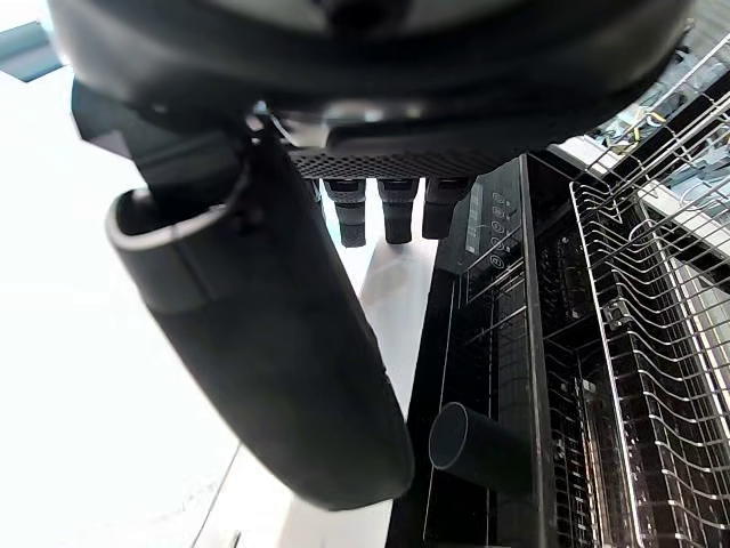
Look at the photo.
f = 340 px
The spot at pixel <358, 224> sits 15.0 cm from the camera.
The distance separating the spot at pixel <319, 22> and the spot at pixel <358, 224> is roughly 11.0 cm.
A string stretched from the spot at pixel <319, 371> to the spot at pixel <537, 22> would measure 6.0 cm.
The spot at pixel <537, 22> sits 4.3 cm from the camera.
Seen from the camera, the spot at pixel <403, 485> lies at a depth of 8.3 cm.
